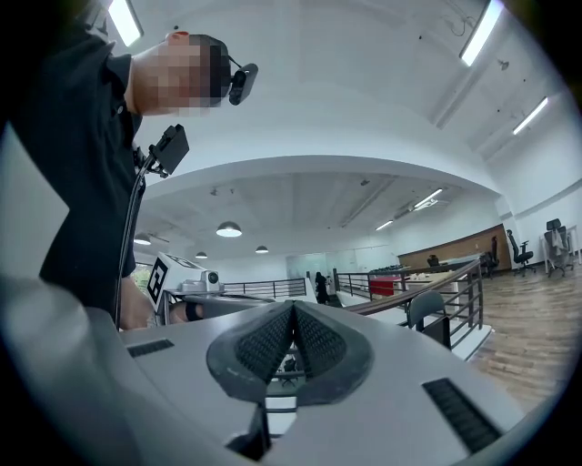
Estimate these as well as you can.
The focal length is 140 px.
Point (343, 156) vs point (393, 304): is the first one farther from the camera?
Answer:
yes
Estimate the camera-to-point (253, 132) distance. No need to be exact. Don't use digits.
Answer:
one hundred seven centimetres
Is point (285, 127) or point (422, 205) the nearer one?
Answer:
point (285, 127)
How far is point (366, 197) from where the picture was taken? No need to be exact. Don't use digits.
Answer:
four hundred twenty-five centimetres
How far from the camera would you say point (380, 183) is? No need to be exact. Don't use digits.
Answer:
three hundred fifty-six centimetres
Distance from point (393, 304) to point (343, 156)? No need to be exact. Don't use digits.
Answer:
one hundred twenty centimetres
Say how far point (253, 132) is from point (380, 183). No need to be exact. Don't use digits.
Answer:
three hundred eighty-seven centimetres
